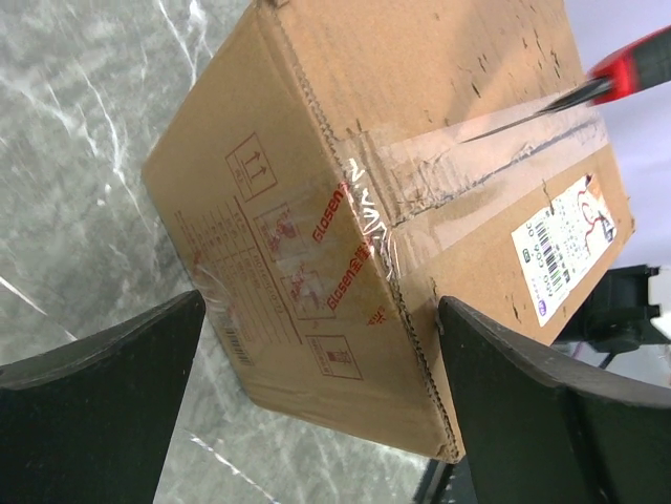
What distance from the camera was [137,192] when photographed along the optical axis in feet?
0.905

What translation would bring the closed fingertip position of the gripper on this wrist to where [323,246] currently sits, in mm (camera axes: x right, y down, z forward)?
(2, -21, 6)

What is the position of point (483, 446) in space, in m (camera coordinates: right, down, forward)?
(0.037, 0.048, 0.101)

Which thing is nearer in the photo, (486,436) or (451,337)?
(486,436)

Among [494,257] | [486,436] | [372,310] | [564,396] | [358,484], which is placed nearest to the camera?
[564,396]

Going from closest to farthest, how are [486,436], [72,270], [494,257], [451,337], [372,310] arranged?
1. [486,436]
2. [451,337]
3. [372,310]
4. [494,257]
5. [72,270]

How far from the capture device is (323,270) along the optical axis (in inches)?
6.32

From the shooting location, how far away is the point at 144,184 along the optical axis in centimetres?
27.8

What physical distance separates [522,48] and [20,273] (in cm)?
31.4

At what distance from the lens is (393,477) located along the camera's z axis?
0.368 m

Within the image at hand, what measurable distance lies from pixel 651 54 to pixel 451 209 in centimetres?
7.9

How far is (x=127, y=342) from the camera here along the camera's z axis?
0.097 m

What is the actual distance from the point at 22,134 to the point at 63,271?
0.085 metres

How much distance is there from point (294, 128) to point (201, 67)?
22.7 centimetres

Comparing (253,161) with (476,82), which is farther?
(476,82)

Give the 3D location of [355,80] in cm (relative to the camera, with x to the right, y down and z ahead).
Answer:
(0.8, -6.2, 14.6)

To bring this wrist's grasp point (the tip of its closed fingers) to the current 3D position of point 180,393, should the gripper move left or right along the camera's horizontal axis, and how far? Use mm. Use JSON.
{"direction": "left", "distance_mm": 43}

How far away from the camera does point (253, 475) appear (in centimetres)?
29.1

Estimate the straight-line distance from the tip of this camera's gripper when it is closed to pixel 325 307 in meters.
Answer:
0.022

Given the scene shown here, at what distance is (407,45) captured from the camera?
0.168m

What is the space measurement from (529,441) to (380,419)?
0.352 feet

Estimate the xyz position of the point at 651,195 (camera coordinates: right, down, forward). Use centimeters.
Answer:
(51.4, -9.5, 65.6)

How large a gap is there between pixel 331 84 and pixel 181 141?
97mm

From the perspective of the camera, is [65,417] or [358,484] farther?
[358,484]

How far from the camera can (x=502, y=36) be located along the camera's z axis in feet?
0.726

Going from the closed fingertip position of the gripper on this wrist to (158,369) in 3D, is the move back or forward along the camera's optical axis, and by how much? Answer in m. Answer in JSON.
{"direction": "back", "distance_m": 0.035}

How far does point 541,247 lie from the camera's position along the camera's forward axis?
0.211 meters
